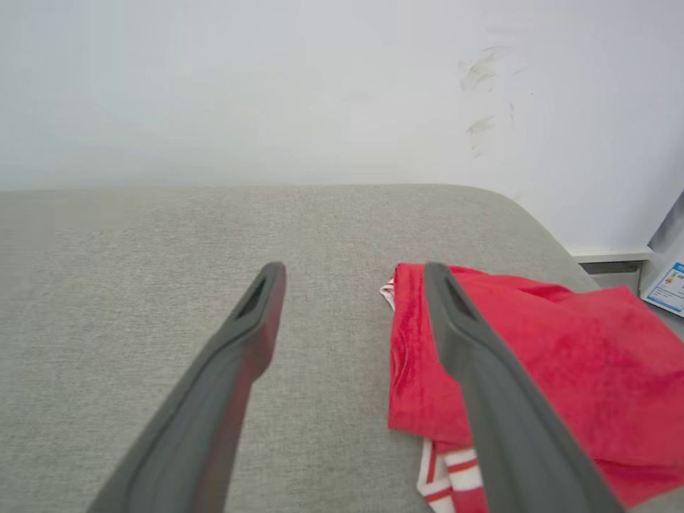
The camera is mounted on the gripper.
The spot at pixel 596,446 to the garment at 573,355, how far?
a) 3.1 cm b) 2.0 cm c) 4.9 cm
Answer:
c
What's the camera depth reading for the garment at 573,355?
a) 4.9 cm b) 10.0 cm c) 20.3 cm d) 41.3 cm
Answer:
c
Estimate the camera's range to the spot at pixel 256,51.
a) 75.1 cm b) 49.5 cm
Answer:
b
